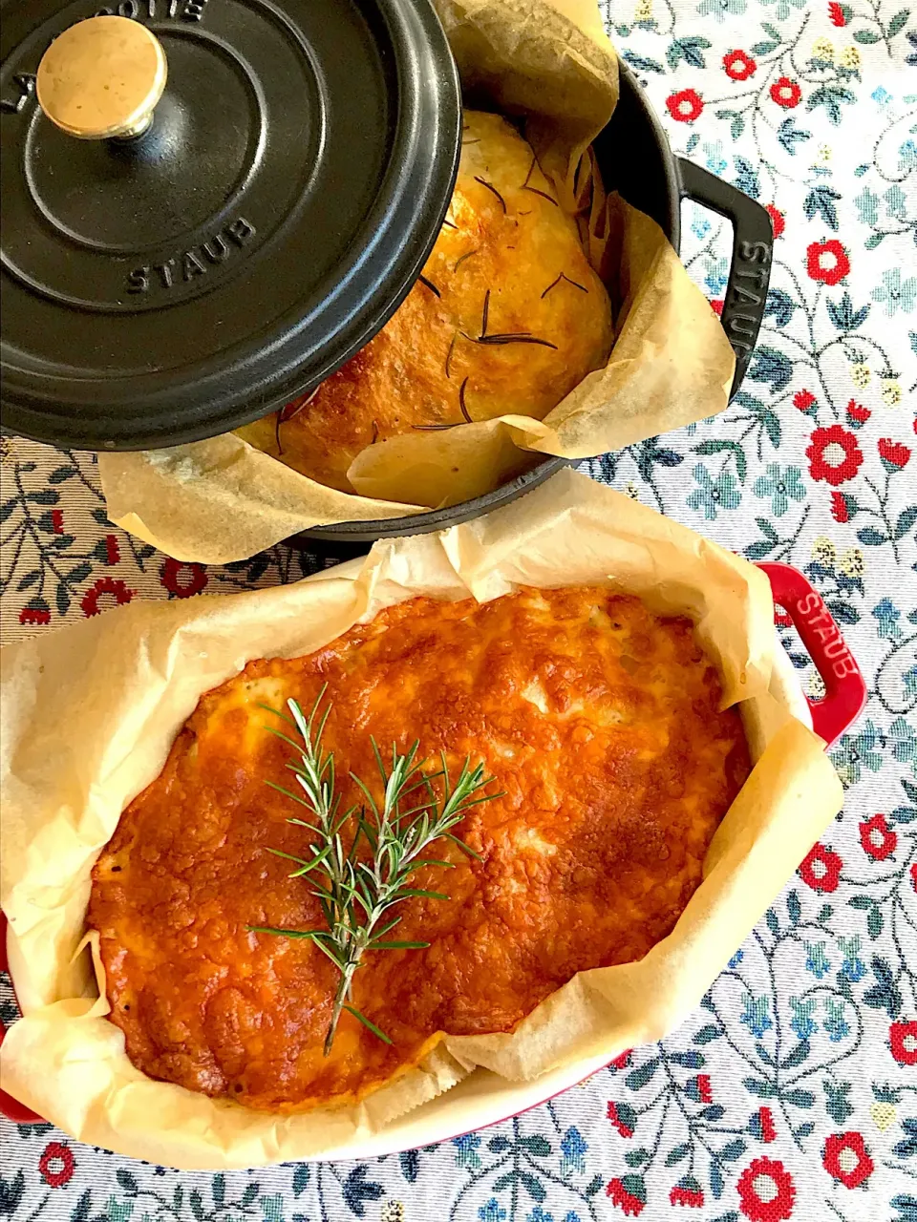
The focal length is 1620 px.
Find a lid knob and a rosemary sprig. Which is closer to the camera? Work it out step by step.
Lid knob: pixel (101, 78), depth ≈ 45.8 cm
Rosemary sprig: pixel (379, 838), depth ≈ 55.8 cm
Comparison: 45.8 < 55.8
Closer: lid knob
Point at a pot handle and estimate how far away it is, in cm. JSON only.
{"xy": [742, 258], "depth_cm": 56.6}
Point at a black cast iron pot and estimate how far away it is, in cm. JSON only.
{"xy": [657, 199], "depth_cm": 58.6}
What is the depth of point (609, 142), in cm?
60.8
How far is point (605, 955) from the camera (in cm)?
58.4
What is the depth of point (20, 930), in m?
0.576
